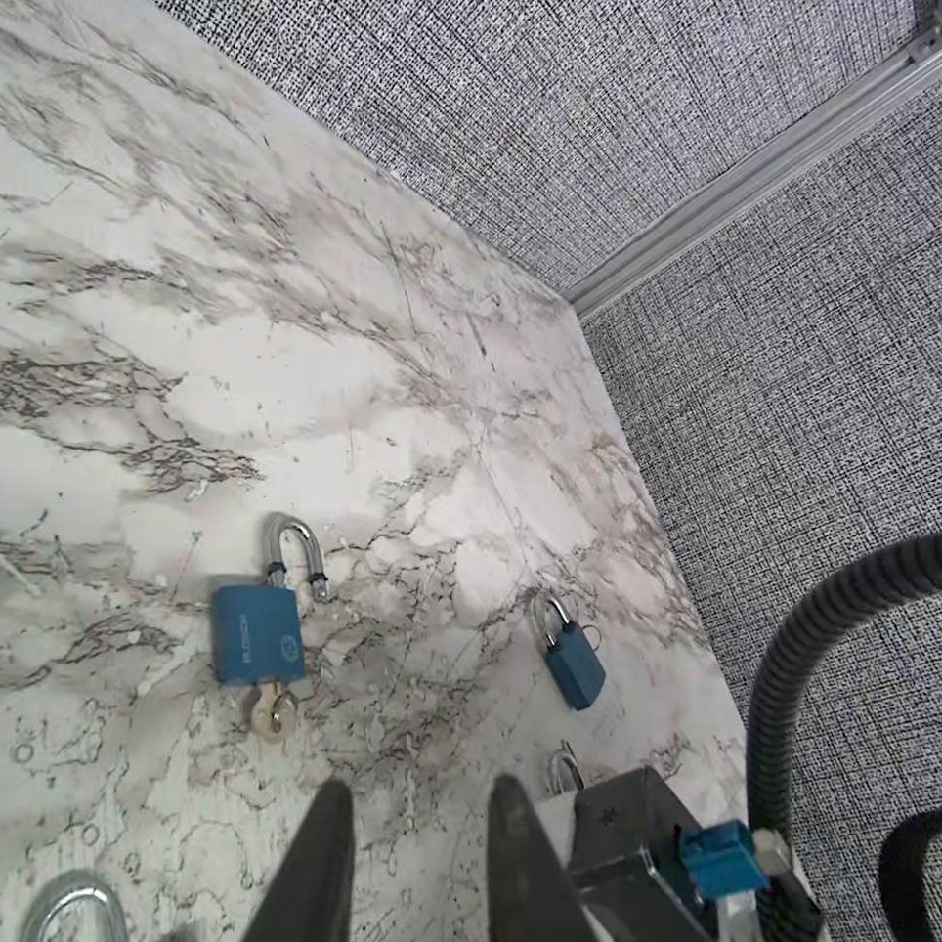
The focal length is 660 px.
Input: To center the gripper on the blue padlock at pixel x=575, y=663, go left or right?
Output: right
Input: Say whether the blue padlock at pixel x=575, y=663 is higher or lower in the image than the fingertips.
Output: higher
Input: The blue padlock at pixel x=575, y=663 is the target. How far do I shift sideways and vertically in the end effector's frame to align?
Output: right: 10.8 centimetres, then down: 22.8 centimetres
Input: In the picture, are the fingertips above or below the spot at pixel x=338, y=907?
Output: above
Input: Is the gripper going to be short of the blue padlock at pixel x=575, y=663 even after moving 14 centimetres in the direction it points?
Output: yes
